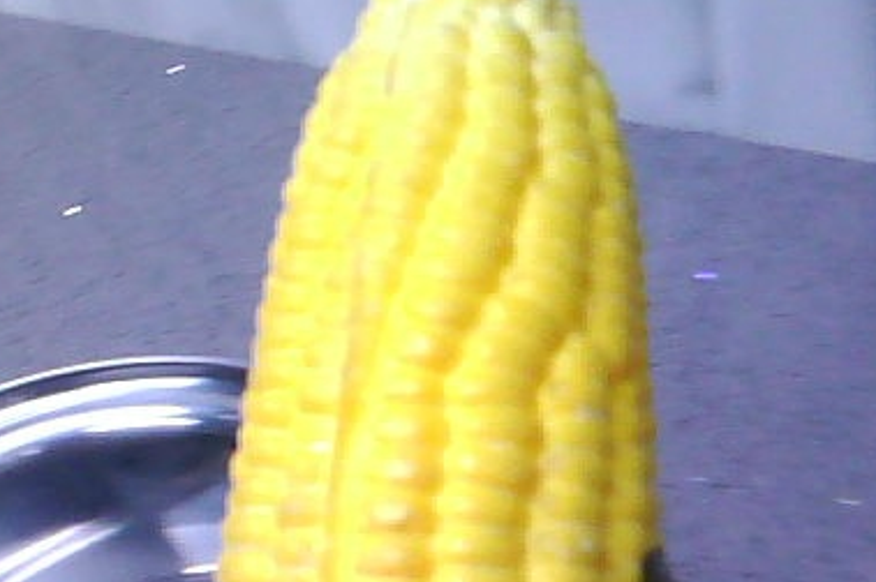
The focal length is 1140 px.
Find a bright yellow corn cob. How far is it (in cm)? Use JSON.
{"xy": [444, 513], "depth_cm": 9.2}
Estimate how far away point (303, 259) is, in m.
0.106
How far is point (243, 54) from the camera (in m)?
0.728
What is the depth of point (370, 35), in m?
0.115
